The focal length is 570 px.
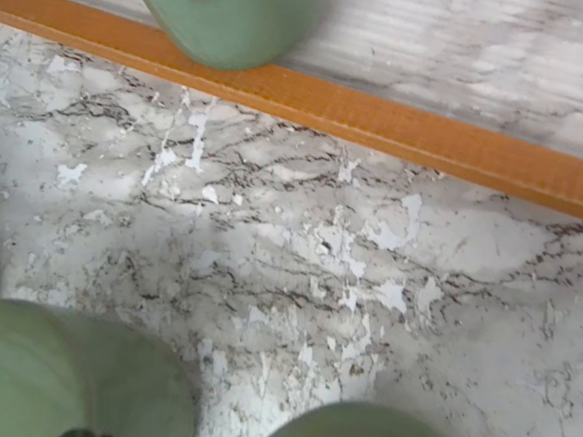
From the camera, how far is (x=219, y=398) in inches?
9.54

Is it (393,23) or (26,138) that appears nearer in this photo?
(393,23)

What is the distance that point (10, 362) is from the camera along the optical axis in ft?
0.58

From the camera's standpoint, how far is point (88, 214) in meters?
0.28

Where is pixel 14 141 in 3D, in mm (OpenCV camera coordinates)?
(-135, -38, 302)

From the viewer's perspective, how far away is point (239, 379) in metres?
0.24

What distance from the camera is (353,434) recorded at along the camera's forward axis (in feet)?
0.50

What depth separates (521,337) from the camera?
0.705 feet

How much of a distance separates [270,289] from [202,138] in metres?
0.08

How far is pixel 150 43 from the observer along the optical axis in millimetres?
268

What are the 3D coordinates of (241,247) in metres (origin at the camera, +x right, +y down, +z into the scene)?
(-0.019, 0.011, 0.255)

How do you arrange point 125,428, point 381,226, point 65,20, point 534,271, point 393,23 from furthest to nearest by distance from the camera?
point 65,20 > point 393,23 > point 381,226 > point 534,271 > point 125,428

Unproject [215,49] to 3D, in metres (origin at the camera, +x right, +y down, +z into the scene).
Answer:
(-0.030, -0.065, 0.234)

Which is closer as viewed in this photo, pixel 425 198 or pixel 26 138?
pixel 425 198

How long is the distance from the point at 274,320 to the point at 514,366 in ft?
0.31

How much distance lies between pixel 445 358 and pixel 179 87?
0.560 ft

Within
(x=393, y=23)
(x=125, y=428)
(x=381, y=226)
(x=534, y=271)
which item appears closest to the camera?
(x=125, y=428)

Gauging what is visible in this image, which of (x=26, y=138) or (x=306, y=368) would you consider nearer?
(x=306, y=368)

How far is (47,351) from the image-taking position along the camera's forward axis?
17.8cm

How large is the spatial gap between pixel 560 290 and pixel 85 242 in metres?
0.20

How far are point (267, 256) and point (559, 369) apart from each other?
0.12m

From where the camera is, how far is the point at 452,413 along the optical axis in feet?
0.71

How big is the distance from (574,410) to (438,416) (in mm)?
49
